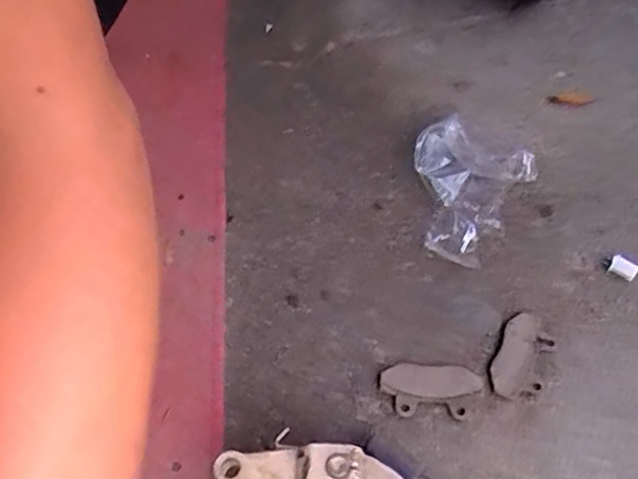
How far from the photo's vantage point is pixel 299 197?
542 millimetres

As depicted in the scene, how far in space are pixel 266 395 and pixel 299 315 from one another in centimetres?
6.9

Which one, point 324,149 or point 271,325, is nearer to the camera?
point 271,325

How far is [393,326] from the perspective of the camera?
0.459m

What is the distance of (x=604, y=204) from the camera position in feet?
1.621

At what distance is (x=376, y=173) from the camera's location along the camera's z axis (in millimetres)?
549

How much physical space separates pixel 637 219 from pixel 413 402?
250 millimetres

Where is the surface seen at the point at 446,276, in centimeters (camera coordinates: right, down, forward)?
(10.4, 3.0, 47.9)

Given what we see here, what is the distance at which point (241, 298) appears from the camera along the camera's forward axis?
1.564 feet

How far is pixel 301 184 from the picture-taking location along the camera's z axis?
55.6 cm

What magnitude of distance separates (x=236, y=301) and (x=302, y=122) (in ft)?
0.754

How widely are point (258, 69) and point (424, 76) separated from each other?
183 mm

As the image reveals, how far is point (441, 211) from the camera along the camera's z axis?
514mm

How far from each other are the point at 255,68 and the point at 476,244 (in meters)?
0.315

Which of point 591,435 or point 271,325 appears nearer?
point 591,435

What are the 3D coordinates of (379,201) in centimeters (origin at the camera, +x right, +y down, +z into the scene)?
(5.4, -3.4, 52.6)

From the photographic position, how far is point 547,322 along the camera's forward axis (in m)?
0.452

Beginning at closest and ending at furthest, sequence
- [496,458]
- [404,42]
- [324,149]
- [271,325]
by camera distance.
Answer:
[496,458] < [271,325] < [324,149] < [404,42]

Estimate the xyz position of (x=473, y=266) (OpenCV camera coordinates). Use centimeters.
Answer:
(12.3, 2.1, 46.7)

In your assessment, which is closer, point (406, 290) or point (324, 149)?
point (406, 290)

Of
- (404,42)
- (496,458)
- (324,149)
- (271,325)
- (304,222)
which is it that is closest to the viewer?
(496,458)

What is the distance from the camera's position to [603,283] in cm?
46.1
